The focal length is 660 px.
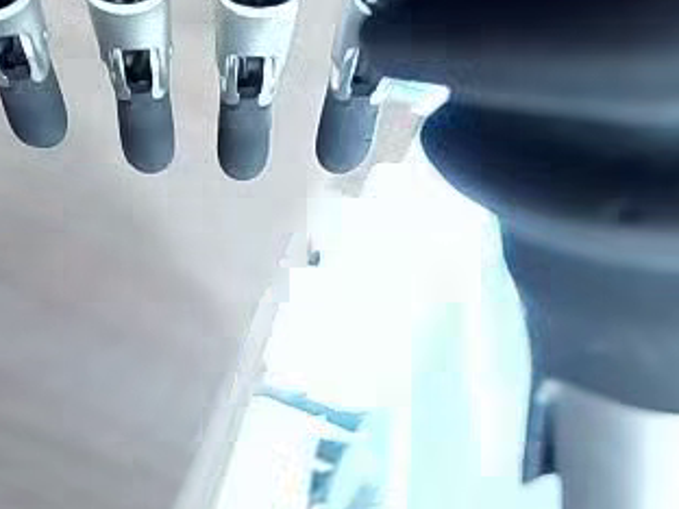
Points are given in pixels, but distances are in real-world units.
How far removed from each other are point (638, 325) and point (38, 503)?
267mm

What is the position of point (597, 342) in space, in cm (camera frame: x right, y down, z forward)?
(2.2, 0.8, 6.1)

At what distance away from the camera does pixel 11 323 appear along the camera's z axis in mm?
231

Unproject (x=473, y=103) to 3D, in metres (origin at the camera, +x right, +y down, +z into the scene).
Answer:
(0.011, -0.013, 0.060)

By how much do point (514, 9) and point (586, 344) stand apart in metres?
0.03

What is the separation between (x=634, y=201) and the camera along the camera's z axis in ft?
0.17

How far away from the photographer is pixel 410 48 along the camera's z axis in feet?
0.19

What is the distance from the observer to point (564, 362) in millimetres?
66

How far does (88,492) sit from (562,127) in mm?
255

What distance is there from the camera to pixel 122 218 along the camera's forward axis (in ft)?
0.71

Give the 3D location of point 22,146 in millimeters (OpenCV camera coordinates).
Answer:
(-107, -37, 211)

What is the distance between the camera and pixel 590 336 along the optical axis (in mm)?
61

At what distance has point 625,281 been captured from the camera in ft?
0.19

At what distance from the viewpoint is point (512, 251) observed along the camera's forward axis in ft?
0.20

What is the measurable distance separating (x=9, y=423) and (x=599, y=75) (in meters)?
0.26

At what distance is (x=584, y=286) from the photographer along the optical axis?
5.9 cm
